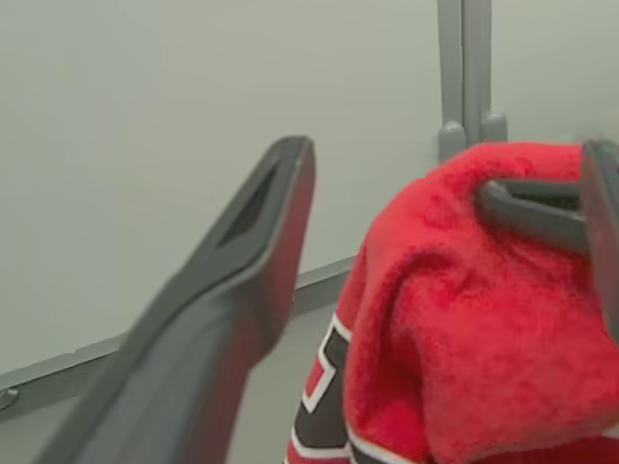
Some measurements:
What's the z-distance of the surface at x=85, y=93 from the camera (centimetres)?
71.0

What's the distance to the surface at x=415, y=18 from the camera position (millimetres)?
786

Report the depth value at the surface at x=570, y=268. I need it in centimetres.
13.1

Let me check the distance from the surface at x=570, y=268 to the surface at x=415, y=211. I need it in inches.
1.3

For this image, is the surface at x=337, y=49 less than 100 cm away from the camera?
Yep.

